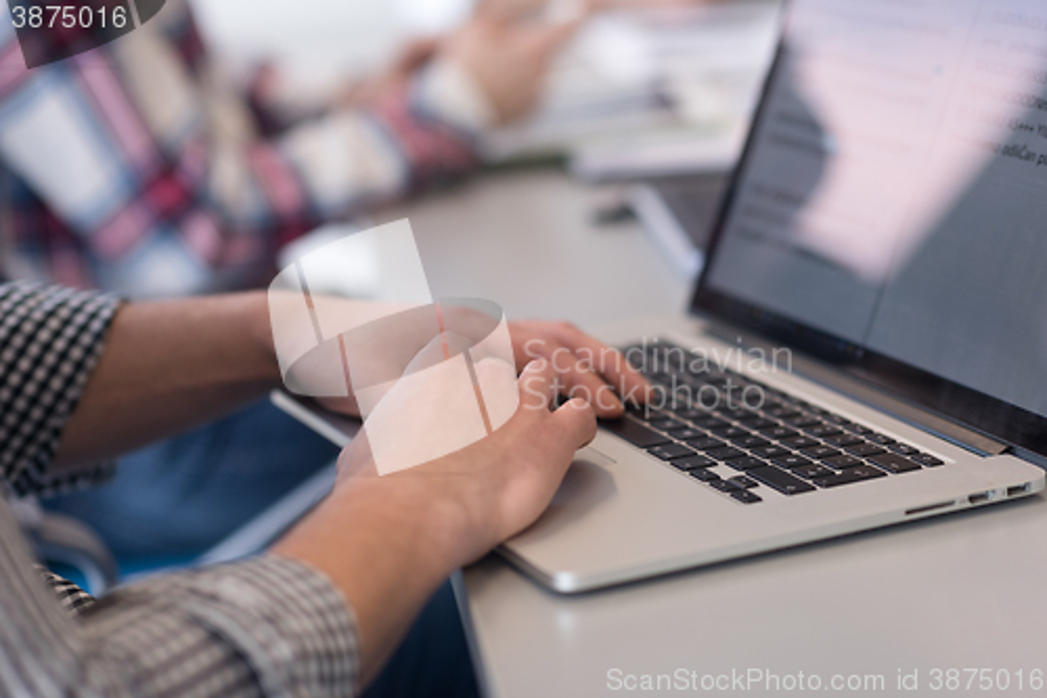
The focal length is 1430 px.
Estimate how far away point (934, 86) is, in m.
0.822
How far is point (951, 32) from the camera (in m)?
0.817
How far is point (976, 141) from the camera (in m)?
0.780
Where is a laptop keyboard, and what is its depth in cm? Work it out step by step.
Location: (750, 430)
Endpoints: (608, 422), (939, 464)
Size in pixels = √((939 − 608)² + (464 − 422)²) = 334 px
Actual size ≈ 17.9 cm
Depth = focal length × actual size / size in pixels = 1430 × 17.9 / 334 = 76.6 cm
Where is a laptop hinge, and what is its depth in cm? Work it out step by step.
Location: (867, 393)
Endpoints: (706, 319), (1006, 451)
Size in pixels = √((1006 − 706)² + (451 − 319)²) = 328 px
Actual size ≈ 18.2 cm
Depth = focal length × actual size / size in pixels = 1430 × 18.2 / 328 = 79.3 cm
